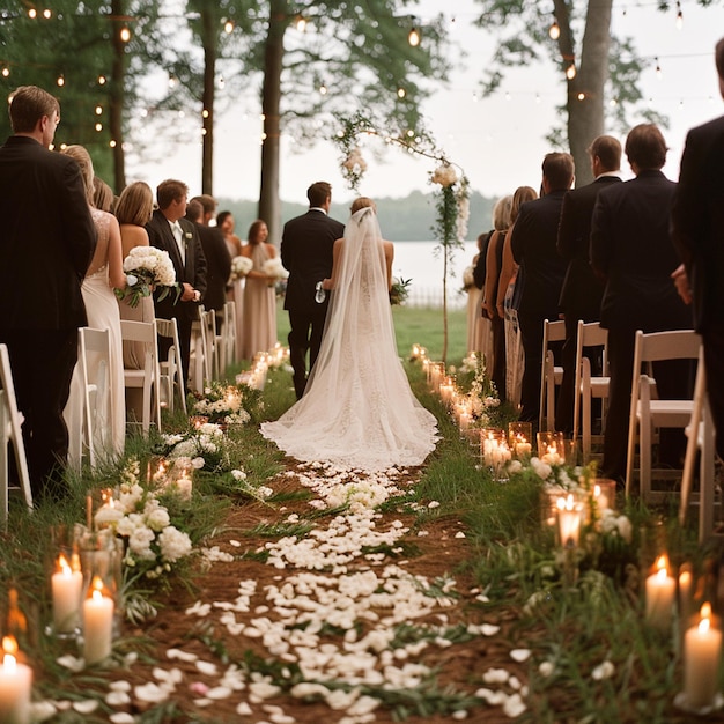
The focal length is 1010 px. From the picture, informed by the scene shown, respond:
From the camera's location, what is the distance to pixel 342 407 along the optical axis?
25.9 feet

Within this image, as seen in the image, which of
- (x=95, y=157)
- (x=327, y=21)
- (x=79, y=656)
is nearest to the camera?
(x=79, y=656)

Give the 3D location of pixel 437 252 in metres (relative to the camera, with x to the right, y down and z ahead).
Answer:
(0.87, -1.26, 11.62)

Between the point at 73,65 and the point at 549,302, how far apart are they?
46.6 feet

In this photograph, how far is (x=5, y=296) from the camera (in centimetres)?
487

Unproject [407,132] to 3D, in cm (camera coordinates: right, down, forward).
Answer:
(48, -239, 1049)

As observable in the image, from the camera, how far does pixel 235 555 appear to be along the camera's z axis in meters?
4.53

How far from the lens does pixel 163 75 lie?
65.3 ft

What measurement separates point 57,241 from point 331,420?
11.0 feet

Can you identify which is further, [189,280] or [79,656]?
[189,280]

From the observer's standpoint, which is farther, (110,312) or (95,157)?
(95,157)

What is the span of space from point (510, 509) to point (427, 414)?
363 cm

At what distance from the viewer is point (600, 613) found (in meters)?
3.30

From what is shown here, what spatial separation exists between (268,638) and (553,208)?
4.43 metres

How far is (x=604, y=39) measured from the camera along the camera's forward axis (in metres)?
12.4

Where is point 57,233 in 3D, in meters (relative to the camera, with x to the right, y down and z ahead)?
(-1.49, -0.63, 4.95)

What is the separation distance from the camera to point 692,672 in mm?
2613

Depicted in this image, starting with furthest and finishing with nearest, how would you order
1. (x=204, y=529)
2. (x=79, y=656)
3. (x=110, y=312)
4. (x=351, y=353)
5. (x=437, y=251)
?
(x=437, y=251) > (x=351, y=353) > (x=110, y=312) > (x=204, y=529) > (x=79, y=656)

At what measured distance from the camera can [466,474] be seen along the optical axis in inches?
232

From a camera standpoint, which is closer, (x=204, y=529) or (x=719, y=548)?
(x=719, y=548)

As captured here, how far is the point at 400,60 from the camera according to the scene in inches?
744

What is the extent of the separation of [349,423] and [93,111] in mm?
13909

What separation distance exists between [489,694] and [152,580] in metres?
1.57
